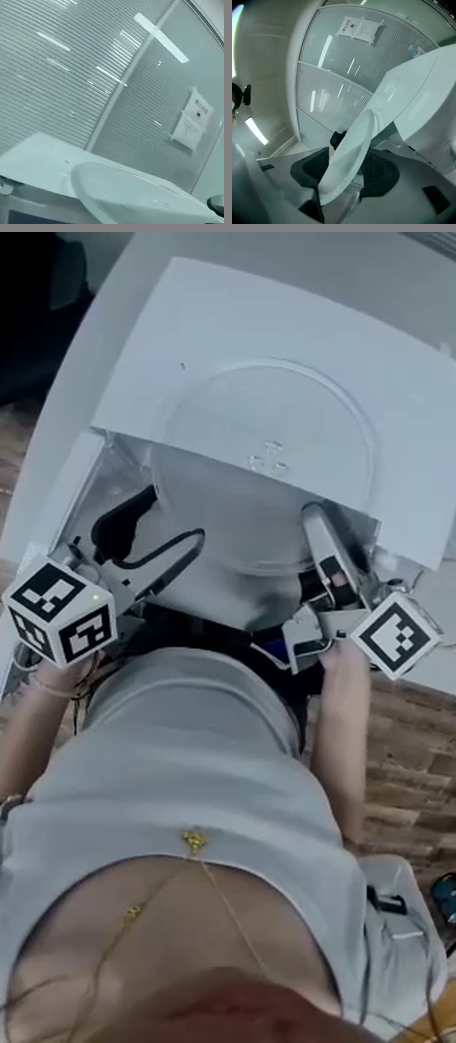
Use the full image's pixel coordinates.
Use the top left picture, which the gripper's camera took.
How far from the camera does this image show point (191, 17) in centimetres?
110.8

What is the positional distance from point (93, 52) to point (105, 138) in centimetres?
51.4

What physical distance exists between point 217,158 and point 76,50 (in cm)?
155.2

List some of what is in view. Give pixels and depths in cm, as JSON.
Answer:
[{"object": "paper notice", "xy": [189, 122], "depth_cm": 110.3}]

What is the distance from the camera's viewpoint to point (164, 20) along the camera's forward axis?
1.037 m

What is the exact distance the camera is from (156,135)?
1033mm

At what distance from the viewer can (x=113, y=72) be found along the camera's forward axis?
95.3 centimetres

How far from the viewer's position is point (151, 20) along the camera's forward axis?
3.333 feet

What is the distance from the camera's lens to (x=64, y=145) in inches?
13.41

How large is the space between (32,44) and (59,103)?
1.184 ft

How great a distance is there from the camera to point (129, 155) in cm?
97.9

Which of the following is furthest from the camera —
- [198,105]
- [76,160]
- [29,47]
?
[198,105]

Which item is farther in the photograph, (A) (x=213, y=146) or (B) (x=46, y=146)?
(A) (x=213, y=146)

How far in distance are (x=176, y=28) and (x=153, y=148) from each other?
3.061ft

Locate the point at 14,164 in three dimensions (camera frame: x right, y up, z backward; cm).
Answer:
(-10.2, -4.7, -14.3)

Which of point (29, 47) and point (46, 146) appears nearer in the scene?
point (46, 146)

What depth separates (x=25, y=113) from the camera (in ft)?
2.702

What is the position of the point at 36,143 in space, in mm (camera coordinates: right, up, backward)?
(-132, -48, -258)
